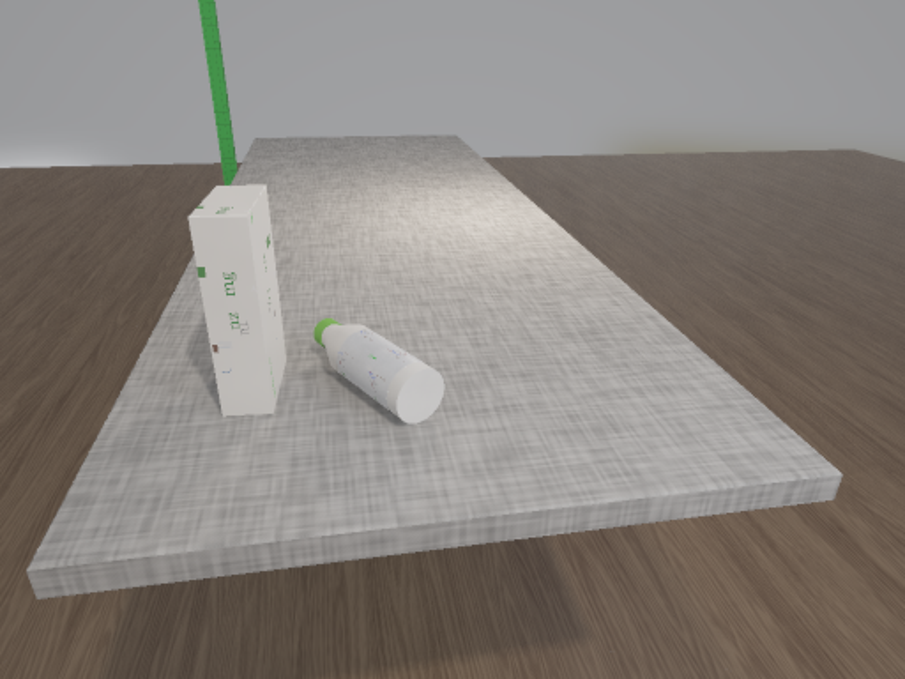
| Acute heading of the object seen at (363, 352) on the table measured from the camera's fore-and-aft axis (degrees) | 40 degrees |
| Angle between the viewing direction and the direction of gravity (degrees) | 63 degrees |
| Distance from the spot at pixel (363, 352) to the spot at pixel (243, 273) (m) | 0.131 m |
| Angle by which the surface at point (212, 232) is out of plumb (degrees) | 0 degrees |
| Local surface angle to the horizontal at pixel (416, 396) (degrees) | 90 degrees |
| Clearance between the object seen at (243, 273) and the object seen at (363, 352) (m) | 0.030 m |
